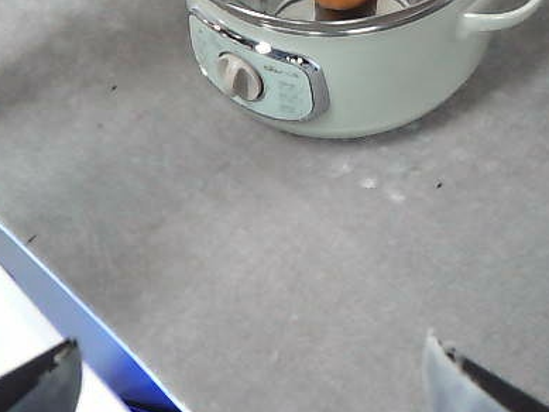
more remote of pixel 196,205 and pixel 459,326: Pixel 196,205
